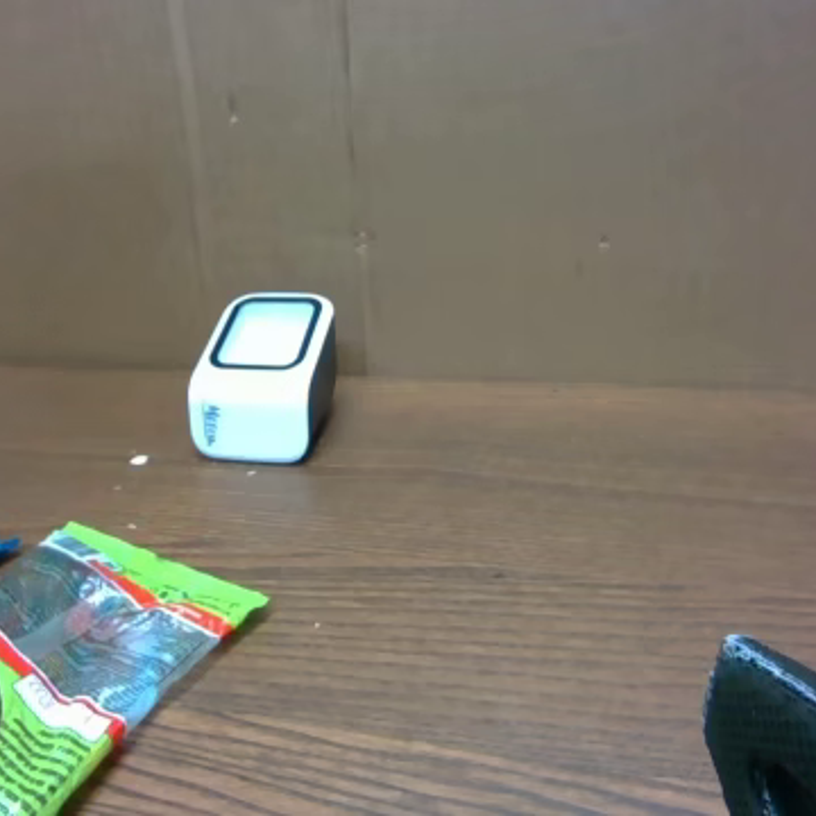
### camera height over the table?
about 260 mm

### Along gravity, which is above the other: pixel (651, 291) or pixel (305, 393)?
pixel (651, 291)

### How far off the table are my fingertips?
about 188 mm

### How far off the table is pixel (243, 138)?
about 207 mm

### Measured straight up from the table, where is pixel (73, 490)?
about 0 mm

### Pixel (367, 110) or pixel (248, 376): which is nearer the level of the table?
pixel (248, 376)

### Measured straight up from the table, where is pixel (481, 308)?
about 61 mm

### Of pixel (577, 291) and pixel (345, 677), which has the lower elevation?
pixel (345, 677)

